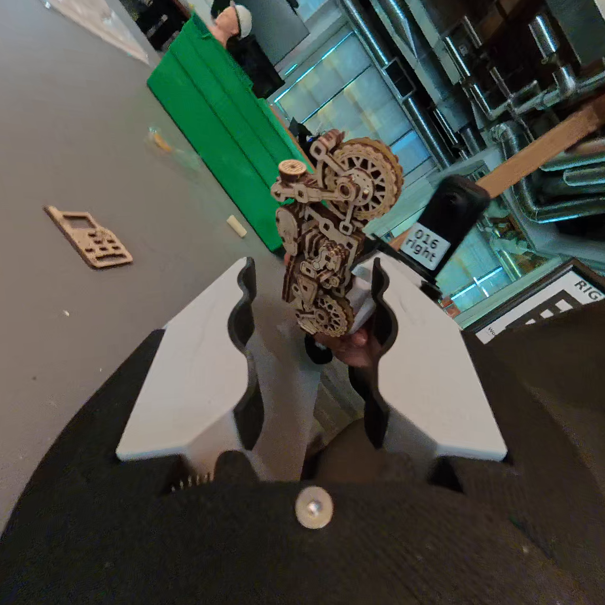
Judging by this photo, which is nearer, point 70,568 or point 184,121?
point 70,568

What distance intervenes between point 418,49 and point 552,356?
5329 mm

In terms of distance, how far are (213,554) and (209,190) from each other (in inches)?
14.89

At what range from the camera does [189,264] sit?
0.25 m

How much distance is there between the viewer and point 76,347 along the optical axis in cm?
13.9

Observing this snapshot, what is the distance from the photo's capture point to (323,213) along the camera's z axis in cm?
15.7

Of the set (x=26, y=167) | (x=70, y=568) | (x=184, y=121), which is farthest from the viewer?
(x=184, y=121)

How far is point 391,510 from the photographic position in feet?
0.17

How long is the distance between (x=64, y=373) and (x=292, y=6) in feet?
19.77

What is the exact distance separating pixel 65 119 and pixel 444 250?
305 millimetres

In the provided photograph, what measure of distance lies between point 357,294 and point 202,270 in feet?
0.45

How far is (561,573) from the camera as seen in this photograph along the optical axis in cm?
4.6

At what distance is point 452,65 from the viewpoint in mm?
3729

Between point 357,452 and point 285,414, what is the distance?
68 mm

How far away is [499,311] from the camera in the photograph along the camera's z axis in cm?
73.8

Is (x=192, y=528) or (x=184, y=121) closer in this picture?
(x=192, y=528)

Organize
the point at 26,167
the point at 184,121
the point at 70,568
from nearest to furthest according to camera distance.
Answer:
the point at 70,568 → the point at 26,167 → the point at 184,121

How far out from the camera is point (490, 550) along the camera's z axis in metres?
0.05

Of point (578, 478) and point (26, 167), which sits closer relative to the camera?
point (578, 478)

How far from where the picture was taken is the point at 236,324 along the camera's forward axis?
99 millimetres

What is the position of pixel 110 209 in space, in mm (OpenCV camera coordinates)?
(-121, -60, 208)

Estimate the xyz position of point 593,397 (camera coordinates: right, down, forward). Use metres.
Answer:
(0.201, 0.065, 0.212)

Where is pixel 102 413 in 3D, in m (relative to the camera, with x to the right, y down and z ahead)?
(-0.043, 0.023, 0.072)
